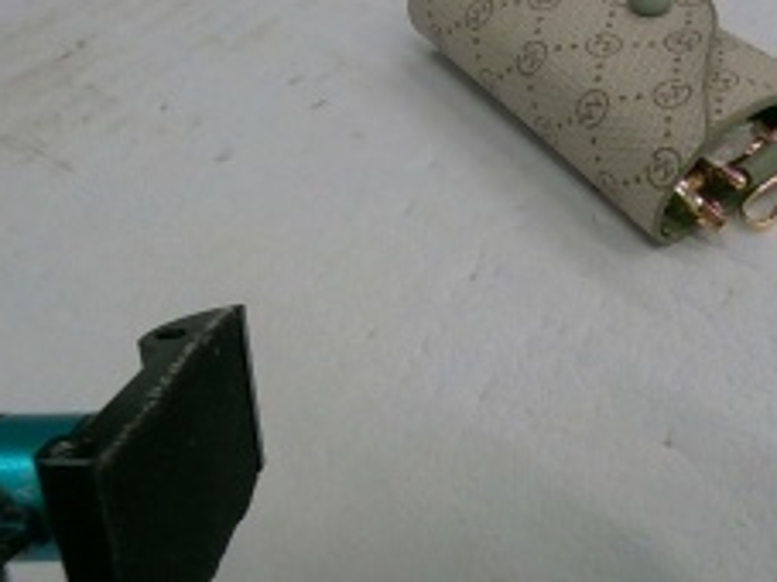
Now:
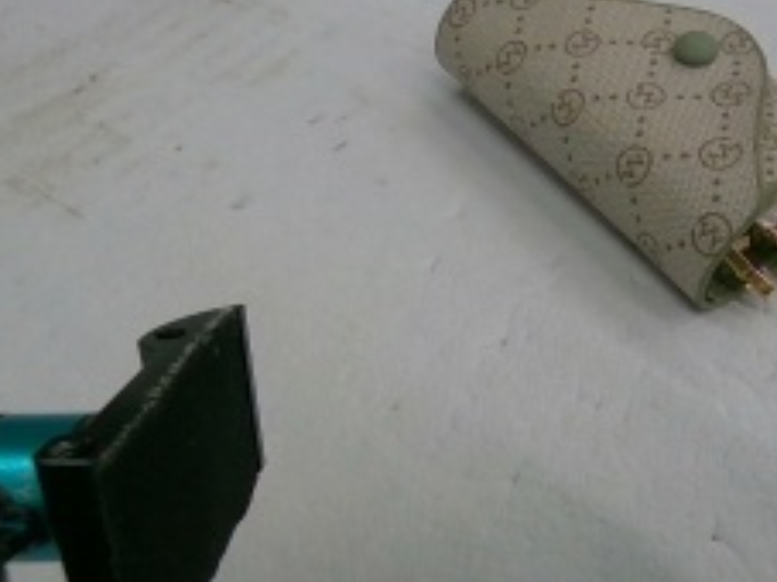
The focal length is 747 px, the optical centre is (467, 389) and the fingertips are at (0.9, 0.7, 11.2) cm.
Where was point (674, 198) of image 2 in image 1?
[629, 136]
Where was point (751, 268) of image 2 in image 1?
[703, 203]
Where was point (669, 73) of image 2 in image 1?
[625, 23]
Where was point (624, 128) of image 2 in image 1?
[584, 74]
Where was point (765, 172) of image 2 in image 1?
[713, 111]
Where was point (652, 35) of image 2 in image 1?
out of view
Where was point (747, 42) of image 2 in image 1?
out of view
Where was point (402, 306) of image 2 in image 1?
[377, 245]
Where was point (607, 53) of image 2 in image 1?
[568, 6]
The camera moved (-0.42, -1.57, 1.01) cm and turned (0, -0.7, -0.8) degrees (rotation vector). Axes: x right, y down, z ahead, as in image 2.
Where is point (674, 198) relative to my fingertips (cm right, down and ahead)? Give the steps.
Same point in image 1: (629, 136)
Lens distortion: small
Without the rotation = (629, 136) rotated by (0, 0.7, 0.8) degrees = (642, 138)
Shift in y = 138 - 198 = -60 px
Pixels from centre = 138 - 389 = -251 px
Depth = (focal length * move down - pixels from centre * move ahead) / shift = (747 * (-1.57) - (-251) * 1.01) / (-60) = (-1172.79 - (-253.51)) / (-60) = -919.28 / (-60) = 15.3 cm
Right of the camera = (x - centre x) * depth / focal length = (674 - 467) * 15.3 / 747 = 4.2 cm
Down from the camera = (y - centre y) * depth / focal length = (198 - 389) * 15.3 / 747 = -3.9 cm
From the fingertips = (right, down, depth) - fingertips = (4.2, -3.9, 15.3) - (0.9, 0.7, 11.2) = (3.3, -4.6, 4.1) cm
Between the fingers? no
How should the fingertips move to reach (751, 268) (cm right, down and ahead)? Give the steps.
Same point in image 1: (703, 203)
Lens distortion: small
Without the rotation = (703, 203) rotated by (0, 0.7, 0.8) degrees = (716, 206)
Shift in y = 206 - 268 = -62 px
Pixels from centre = 206 - 389 = -183 px
Depth = (focal length * move down - pixels from centre * move ahead) / shift = (747 * (-1.57) - (-183) * 1.01) / (-62) = (-1172.79 - (-184.83)) / (-62) = -987.96 / (-62) = 15.9 cm
Right of the camera = (x - centre x) * depth / focal length = (751 - 467) * 15.9 / 747 = 6.0 cm
Down from the camera = (y - centre y) * depth / focal length = (268 - 389) * 15.9 / 747 = -2.6 cm
From the fingertips = (right, down, depth) - fingertips = (6.0, -2.6, 15.9) - (0.9, 0.7, 11.2) = (5.1, -3.3, 4.7) cm
Between the fingers? no
